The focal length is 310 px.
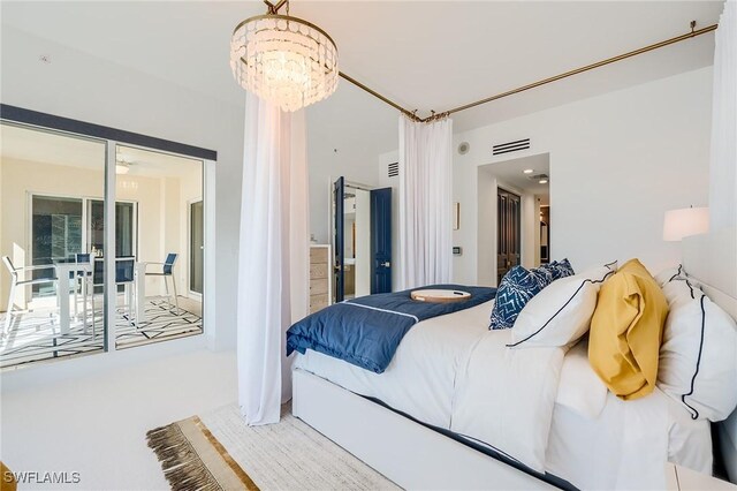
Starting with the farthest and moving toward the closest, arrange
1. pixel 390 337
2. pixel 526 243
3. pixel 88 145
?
pixel 526 243 → pixel 88 145 → pixel 390 337

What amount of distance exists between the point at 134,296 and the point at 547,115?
584cm

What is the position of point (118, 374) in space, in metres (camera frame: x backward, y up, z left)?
(-2.83, -1.16, 2.26)

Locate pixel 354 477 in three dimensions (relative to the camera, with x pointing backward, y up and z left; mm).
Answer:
(-1536, -1136, 70)

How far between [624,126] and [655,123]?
0.24 meters

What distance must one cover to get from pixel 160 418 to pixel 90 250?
2419 millimetres

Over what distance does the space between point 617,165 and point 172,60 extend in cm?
439

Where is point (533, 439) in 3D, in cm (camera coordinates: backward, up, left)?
(-107, -66, -56)

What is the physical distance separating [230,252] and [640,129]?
450 cm

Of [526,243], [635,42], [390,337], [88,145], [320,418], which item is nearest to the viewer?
[390,337]

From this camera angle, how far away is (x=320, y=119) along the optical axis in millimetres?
3922

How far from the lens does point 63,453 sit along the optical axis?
172cm

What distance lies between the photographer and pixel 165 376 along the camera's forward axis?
2.77 m

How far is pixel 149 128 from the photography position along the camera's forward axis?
3.08 metres

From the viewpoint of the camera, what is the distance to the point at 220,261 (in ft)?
11.6

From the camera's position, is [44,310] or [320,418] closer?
[320,418]

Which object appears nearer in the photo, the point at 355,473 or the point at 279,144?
the point at 355,473

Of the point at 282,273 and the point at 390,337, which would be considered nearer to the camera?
the point at 390,337

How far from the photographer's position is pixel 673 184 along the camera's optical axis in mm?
2965

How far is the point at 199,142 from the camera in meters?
3.41

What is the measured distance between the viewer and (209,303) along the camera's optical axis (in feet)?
11.8

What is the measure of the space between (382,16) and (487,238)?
10.6 feet

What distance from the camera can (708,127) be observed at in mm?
2797
